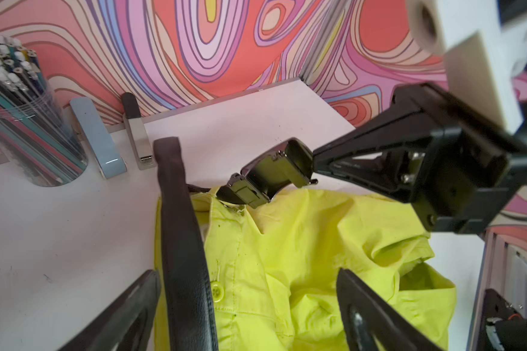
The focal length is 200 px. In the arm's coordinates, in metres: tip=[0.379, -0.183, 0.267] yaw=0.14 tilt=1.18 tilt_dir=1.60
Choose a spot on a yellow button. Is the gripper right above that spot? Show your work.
Yellow button: at (218, 292)
Going straight down, the gripper lands at: (215, 310)
Gap right in the image ≈ 0.001 m
Gap up in the image ≈ 0.011 m
Image right, in the arm's axes = (cos(yaw), sin(yaw)) = (cos(0.14), sin(0.14)) = (0.990, 0.140)
Image up, in the arm's axes = (-sin(yaw), cos(yaw)) = (-0.140, 0.990)
Move = gap right · image right + gap up · image up = 0.001 · (0.990, 0.140) + 0.011 · (-0.140, 0.990) = (-0.001, 0.011) m
Goal = tip + move = (0.379, -0.183) + (-0.001, 0.011) = (0.378, -0.172) m
Length of the move = √((-0.001)² + 0.011²) = 0.011 m
Lined up (within 0.02 m)? 0.011 < 0.02, so yes
